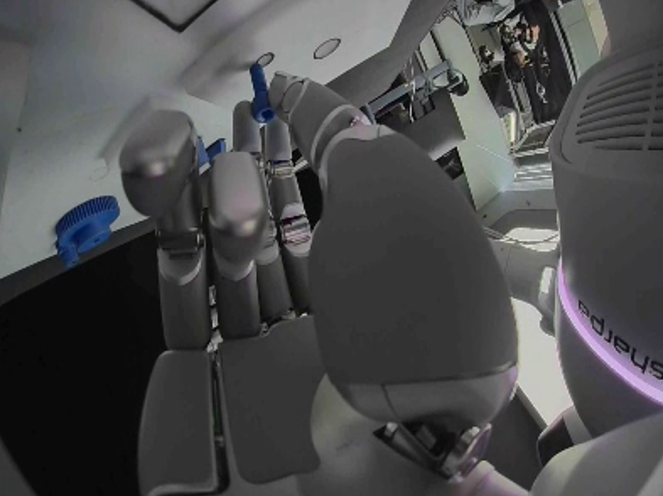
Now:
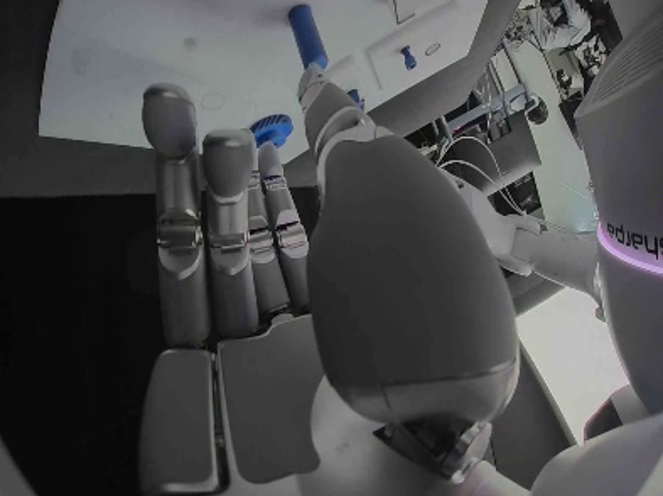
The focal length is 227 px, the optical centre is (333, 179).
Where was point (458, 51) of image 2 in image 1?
[377, 43]
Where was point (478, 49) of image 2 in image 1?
[402, 40]
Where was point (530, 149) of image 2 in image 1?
[454, 125]
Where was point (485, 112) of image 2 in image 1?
[408, 90]
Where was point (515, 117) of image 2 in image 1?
[438, 93]
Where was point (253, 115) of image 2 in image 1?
[47, 221]
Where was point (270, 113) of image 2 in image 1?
[73, 206]
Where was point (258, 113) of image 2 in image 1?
[54, 216]
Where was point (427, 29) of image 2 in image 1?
[309, 16]
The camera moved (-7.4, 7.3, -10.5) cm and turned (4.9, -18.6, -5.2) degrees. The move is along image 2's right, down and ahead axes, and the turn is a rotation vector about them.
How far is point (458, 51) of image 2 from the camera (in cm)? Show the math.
Same point in image 1: (377, 43)
Lens distortion: too large to triangulate
Depth: about 29.8 cm
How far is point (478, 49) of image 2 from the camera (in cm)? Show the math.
Same point in image 1: (402, 40)
Lens distortion: too large to triangulate
Depth: about 33.1 cm
